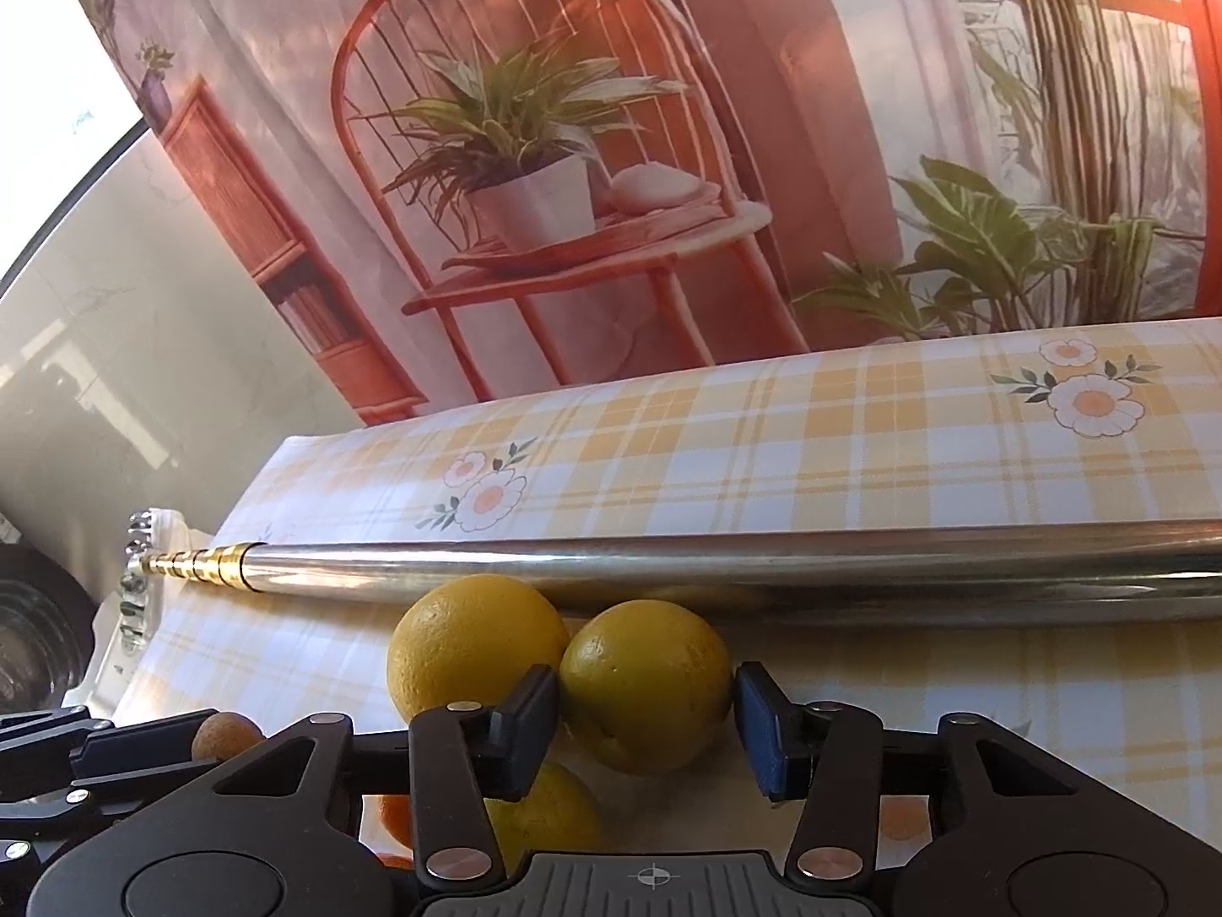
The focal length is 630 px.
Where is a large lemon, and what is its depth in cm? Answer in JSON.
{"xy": [644, 674], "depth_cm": 12.9}
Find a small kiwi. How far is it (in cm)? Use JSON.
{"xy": [227, 735], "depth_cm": 14.3}
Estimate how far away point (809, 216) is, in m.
0.490
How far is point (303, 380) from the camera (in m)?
1.087
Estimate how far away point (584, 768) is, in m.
0.182
